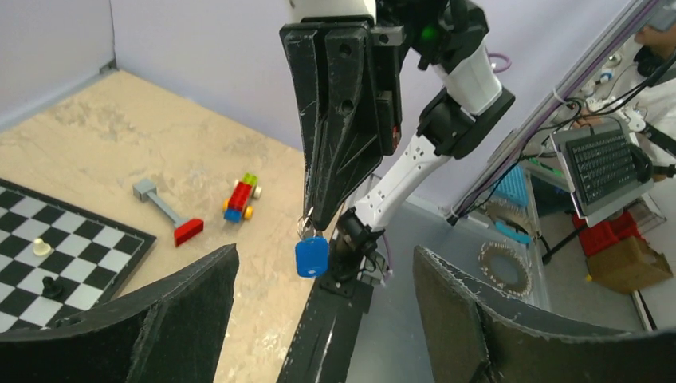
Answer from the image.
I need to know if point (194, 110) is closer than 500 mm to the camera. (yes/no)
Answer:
no
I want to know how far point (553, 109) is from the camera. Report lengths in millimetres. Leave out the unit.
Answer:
698
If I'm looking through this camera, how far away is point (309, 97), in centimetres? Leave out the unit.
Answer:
22.1
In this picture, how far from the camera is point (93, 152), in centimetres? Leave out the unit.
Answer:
73.3
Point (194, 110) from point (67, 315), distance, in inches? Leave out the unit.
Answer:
22.9
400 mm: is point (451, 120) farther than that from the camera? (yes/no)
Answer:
yes
